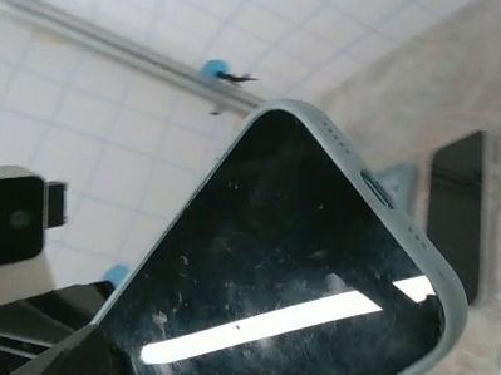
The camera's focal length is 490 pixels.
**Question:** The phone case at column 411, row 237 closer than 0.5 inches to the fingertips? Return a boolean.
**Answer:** False

